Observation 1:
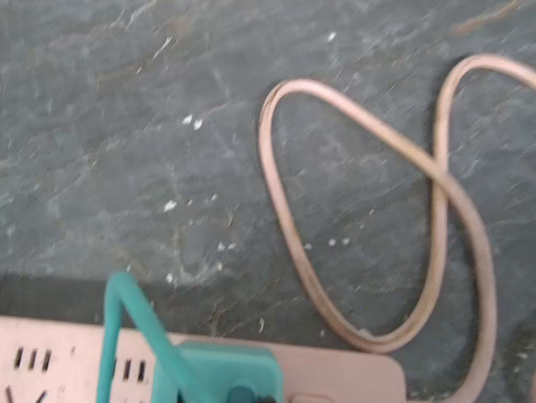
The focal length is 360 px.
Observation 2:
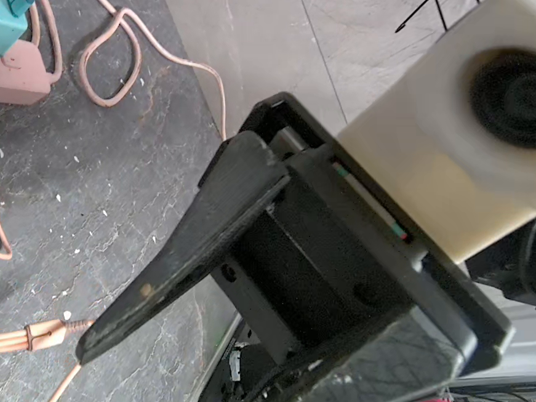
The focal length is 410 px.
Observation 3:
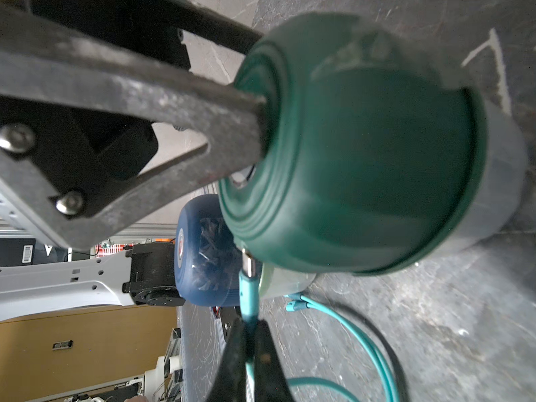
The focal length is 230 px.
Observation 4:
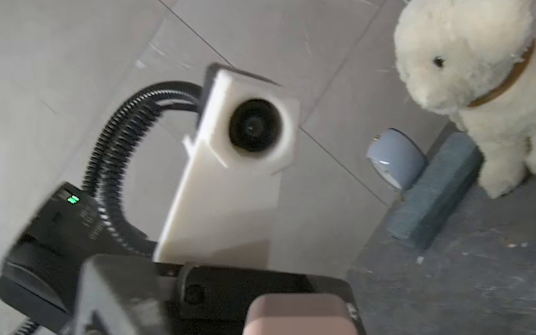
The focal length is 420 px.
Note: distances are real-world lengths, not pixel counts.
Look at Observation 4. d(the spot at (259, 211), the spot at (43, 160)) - 56cm.
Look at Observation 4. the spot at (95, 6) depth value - 64cm.
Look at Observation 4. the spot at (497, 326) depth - 37cm.
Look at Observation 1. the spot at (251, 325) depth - 19cm.
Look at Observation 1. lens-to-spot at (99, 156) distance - 21cm.
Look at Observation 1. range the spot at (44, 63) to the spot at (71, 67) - 2cm.
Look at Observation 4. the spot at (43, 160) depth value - 64cm.
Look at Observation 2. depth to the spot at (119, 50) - 50cm.
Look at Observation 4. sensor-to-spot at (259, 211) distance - 17cm.
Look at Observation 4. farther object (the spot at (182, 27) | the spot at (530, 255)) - The spot at (182, 27).
